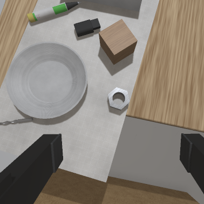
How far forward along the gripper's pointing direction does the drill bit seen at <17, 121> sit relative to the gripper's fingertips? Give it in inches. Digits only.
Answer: 7.1
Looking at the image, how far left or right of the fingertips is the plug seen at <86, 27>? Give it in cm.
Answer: left 7.0
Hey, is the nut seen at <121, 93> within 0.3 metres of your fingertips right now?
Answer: Yes.
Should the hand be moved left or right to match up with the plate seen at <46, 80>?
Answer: left
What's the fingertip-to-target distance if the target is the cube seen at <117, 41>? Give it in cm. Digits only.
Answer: 22.4
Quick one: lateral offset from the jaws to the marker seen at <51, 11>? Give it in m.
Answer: left 0.144
